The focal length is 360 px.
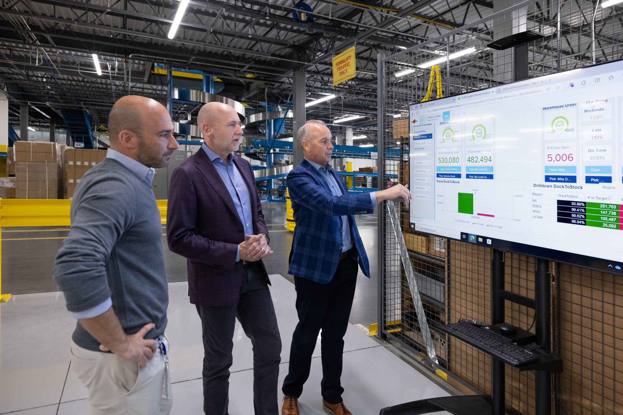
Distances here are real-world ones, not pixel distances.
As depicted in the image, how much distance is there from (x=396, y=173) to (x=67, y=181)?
6562 mm

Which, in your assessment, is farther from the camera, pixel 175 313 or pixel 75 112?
pixel 75 112

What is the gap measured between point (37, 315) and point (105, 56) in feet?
31.8

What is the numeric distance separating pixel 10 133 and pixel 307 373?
22.3m

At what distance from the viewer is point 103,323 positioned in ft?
3.41

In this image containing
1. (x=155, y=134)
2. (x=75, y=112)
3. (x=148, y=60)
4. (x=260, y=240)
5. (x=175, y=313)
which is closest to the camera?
(x=155, y=134)

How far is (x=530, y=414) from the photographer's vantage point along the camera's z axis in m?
2.12

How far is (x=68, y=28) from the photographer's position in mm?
9586

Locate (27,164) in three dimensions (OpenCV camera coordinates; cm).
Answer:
(-439, -67, 553)

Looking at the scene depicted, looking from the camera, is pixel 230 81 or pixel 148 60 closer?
pixel 148 60

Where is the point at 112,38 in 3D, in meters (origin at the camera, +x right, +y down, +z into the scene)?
(-5.52, -4.70, 9.95)

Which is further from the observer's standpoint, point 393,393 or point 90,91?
point 90,91

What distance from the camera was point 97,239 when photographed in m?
1.01

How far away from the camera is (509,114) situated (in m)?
1.76

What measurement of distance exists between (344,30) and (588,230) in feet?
28.7

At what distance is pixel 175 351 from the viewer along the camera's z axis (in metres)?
3.05

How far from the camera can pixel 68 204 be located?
173 inches

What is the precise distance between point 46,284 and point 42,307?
121cm

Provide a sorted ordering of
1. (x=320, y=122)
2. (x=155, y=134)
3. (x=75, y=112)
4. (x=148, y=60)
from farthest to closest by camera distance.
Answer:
(x=75, y=112) → (x=148, y=60) → (x=320, y=122) → (x=155, y=134)

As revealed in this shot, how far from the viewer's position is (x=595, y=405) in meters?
1.82

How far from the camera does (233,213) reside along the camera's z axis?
6.06 feet

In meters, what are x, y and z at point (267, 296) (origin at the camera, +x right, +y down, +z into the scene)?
(-0.25, 0.50, 2.00)

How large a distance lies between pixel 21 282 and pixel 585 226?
6.48 meters
